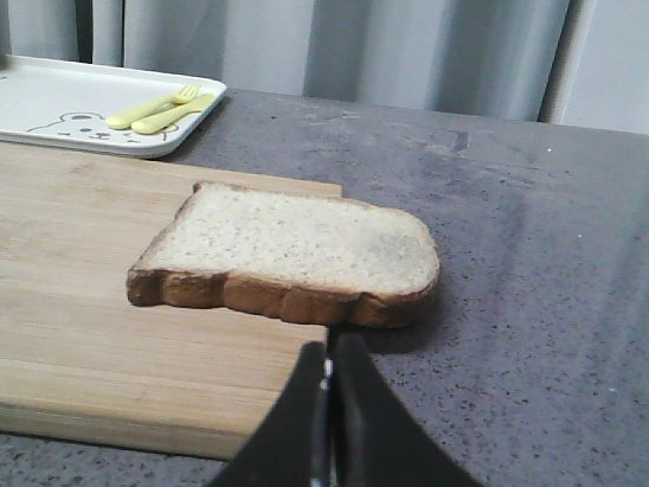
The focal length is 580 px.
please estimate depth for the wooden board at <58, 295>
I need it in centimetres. 25.8 centimetres
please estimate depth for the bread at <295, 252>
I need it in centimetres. 28.0 centimetres
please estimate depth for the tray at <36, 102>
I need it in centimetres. 55.3 centimetres
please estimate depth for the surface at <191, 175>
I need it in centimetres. 39.6 centimetres
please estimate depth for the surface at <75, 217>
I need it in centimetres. 32.5 centimetres
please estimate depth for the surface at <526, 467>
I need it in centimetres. 21.9 centimetres
